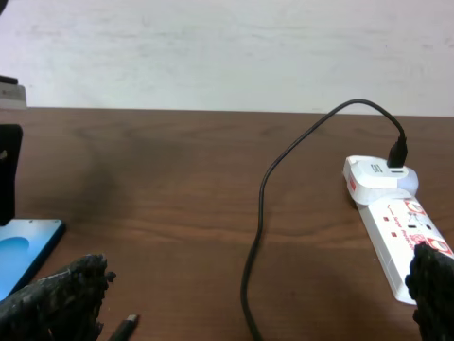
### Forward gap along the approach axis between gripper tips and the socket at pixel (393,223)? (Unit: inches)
Approximately 7.3 in.

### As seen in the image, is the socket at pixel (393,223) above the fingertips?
Yes.

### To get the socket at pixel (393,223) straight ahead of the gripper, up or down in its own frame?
Down.

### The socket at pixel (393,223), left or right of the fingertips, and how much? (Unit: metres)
Right: 0.144 m.

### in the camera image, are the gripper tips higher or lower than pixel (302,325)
Higher.

